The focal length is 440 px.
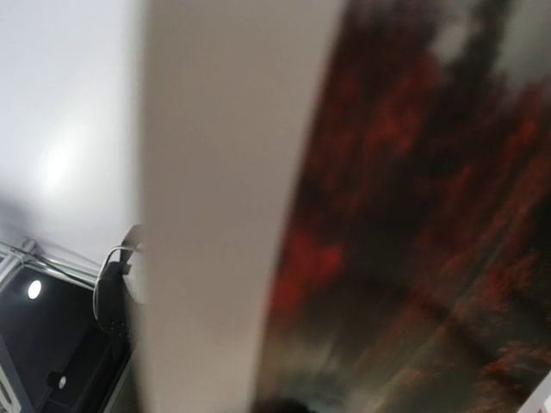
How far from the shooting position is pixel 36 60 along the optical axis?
23.82 inches

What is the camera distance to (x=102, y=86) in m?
0.617

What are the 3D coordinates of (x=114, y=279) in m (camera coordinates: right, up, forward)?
(-0.166, -0.077, 0.447)

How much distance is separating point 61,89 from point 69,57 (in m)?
0.059

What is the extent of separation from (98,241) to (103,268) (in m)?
0.395

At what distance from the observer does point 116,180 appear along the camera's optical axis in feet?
2.371

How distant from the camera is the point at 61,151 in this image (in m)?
0.708

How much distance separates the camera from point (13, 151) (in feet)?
2.388

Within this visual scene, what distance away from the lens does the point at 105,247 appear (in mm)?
832

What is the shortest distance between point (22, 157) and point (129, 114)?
26.0 cm

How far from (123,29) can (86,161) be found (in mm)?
250

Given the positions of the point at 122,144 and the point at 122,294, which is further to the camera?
the point at 122,144

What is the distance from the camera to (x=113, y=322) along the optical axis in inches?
19.72

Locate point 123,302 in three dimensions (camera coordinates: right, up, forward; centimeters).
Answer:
(-16.6, -10.7, 47.3)

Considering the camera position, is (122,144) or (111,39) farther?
(122,144)

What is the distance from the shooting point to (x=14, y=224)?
2.798 feet

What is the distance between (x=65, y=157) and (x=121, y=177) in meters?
0.111

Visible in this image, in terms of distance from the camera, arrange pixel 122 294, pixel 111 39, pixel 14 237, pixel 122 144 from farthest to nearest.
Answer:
pixel 14 237, pixel 122 144, pixel 111 39, pixel 122 294

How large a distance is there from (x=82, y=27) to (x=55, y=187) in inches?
12.68

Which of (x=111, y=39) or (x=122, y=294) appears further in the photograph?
(x=111, y=39)

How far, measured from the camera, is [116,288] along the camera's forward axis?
46.1 centimetres

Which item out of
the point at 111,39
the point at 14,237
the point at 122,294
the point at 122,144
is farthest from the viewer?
the point at 14,237

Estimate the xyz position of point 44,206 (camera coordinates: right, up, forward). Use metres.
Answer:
(-0.442, 0.002, 0.798)
